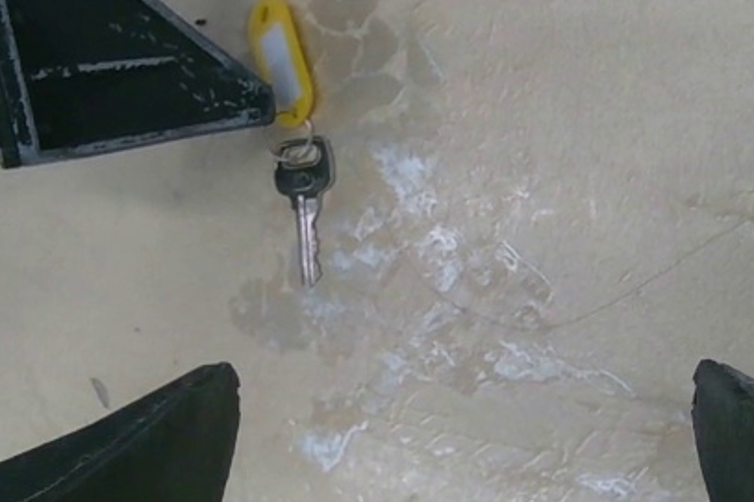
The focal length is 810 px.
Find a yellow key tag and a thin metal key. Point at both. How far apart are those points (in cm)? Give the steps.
Yellow key tag: pixel (275, 34), depth ≈ 28.6 cm
Thin metal key: pixel (302, 154), depth ≈ 28.5 cm
Gap across the image ≈ 4.4 cm
Depth gap = 28.6 - 28.5 = 0.1 cm
Total distance = √(gap across the image² + depth gap²) = √(4.4² + 0.1²) = 4.4 cm
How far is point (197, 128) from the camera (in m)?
0.259
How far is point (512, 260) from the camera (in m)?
0.254
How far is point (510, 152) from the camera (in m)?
0.254
